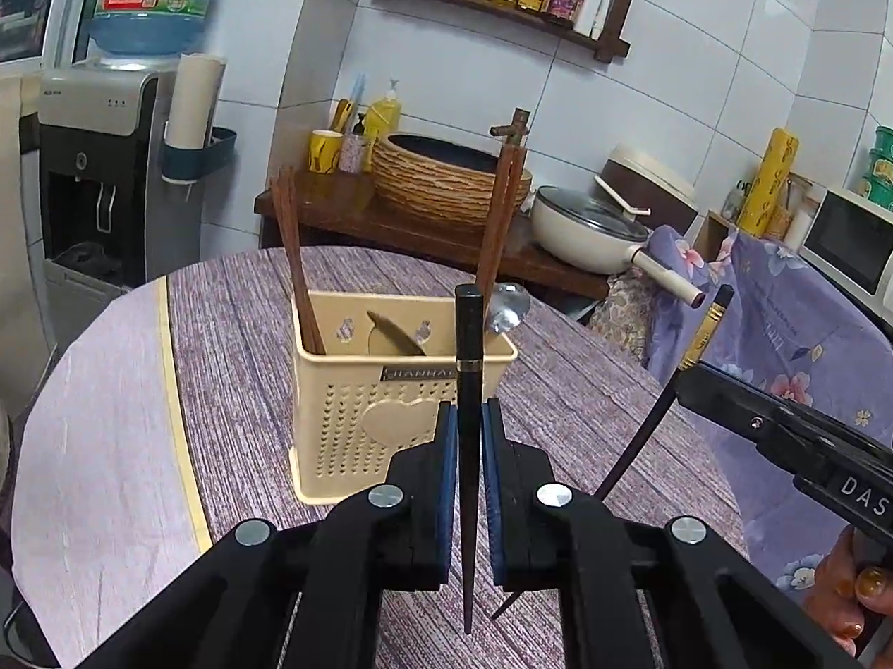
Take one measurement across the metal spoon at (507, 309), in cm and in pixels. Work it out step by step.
Actual size ≈ 3.8 cm
Endpoints: (500, 333), (516, 285)
Size in pixels = sqrt((516 - 500)^2 + (333 - 285)^2) = 51 px
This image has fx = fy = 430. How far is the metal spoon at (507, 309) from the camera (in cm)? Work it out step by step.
Distance = focal length * actual size / size in pixels = 430 * 3.8 / 51 = 32.0 cm
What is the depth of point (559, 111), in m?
1.16
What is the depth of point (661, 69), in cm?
108.5
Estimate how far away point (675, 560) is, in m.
0.06
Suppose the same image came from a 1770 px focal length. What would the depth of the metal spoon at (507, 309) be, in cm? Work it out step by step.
Distance = focal length * actual size / size in pixels = 1770 * 3.8 / 51 = 131.9 cm
